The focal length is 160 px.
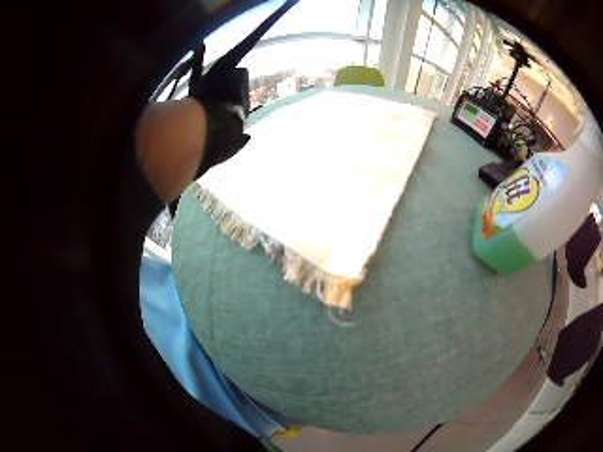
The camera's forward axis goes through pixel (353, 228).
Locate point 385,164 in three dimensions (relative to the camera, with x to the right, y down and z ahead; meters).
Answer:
(0.037, -0.074, 0.170)

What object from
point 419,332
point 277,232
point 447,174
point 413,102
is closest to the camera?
point 419,332

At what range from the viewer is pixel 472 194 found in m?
0.158

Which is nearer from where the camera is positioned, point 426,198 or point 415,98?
point 426,198

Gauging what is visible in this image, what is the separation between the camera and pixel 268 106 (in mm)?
366

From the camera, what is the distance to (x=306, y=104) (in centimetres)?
32.0

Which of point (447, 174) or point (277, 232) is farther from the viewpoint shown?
point (447, 174)

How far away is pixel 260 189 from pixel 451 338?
239 mm

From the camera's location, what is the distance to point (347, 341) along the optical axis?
3.67 inches

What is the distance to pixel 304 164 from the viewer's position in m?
0.171

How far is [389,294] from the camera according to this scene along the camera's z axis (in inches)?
4.33

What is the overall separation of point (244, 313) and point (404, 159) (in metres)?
0.239

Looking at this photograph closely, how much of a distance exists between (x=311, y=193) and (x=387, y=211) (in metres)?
0.075

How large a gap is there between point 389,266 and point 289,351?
0.106m

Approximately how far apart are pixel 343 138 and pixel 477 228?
20.9cm

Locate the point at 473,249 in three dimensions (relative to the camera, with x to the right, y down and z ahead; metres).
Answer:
(0.115, 0.021, 0.118)

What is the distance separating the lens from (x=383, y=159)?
0.175 metres

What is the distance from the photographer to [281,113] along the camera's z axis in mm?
297

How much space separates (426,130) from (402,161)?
13.7cm

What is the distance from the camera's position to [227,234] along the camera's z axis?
132 millimetres

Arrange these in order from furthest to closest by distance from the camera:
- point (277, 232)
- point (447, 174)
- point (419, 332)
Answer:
point (447, 174)
point (277, 232)
point (419, 332)

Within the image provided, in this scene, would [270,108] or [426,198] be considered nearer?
[426,198]

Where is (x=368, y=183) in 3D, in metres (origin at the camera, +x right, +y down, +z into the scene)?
(0.015, -0.045, 0.153)
